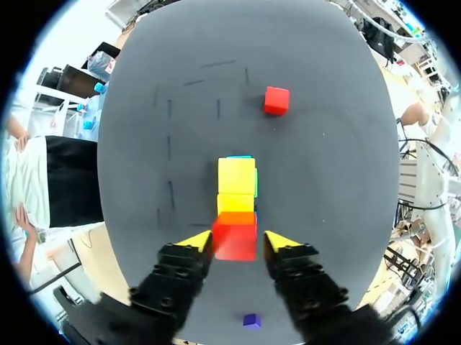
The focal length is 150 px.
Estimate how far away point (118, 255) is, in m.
0.25
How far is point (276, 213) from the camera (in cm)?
21.4
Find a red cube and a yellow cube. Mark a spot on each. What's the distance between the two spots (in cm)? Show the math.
Red cube: at (277, 97), depth ≈ 17.4 cm
Yellow cube: at (235, 172), depth ≈ 12.5 cm
Offset in the image plane ≈ 11.3 cm
Depth offset = 17.4 − 12.5 = 4.9 cm
Total distance = √(offset in the image plane² + depth offset²) = √(11.3² + 4.9²) = 12.3 cm
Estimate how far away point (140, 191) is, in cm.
23.1
